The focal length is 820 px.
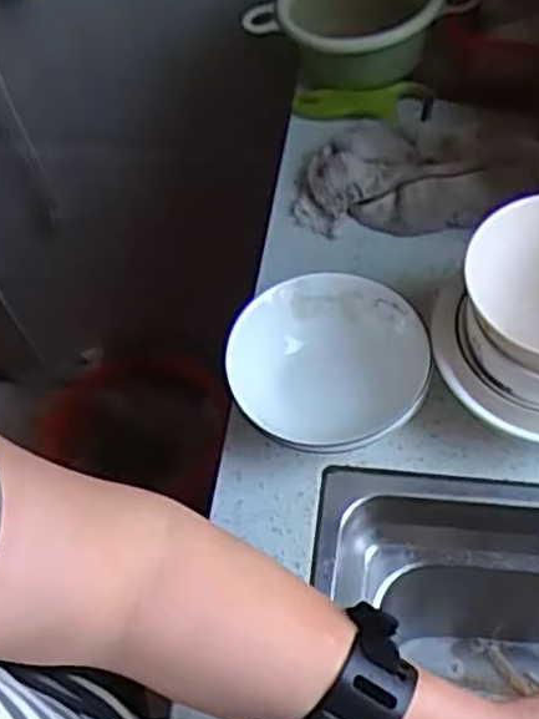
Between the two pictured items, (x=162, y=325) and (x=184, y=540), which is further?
(x=162, y=325)

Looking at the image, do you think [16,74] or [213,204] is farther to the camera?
[213,204]

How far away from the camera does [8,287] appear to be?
1278 millimetres

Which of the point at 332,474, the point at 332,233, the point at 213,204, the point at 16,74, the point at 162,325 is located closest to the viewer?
the point at 332,474

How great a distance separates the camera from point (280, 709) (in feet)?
1.184

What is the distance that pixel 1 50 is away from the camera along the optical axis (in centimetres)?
95.4

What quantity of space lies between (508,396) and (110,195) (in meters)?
0.715

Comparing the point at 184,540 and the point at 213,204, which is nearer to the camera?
the point at 184,540

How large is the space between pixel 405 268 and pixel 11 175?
2.072 ft

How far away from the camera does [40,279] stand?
1.264m

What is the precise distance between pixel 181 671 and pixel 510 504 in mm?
279

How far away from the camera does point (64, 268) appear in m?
1.240

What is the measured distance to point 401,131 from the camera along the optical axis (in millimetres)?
696

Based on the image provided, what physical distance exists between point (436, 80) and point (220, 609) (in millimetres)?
568

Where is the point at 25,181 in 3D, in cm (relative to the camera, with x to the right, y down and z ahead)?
(-30.4, -22.1, 111.0)

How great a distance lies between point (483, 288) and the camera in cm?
58.5

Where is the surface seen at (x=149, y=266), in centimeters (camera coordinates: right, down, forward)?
(-16.5, -12.8, 120.8)

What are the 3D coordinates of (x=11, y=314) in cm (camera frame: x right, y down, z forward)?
(-39.3, -6.3, 133.3)

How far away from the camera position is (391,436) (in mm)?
572

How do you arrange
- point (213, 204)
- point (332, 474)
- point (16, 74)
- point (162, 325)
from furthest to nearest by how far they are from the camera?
point (162, 325), point (213, 204), point (16, 74), point (332, 474)

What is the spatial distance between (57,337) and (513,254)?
0.942 metres

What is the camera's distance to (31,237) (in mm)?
1202

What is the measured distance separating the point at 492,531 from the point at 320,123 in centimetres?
39.9
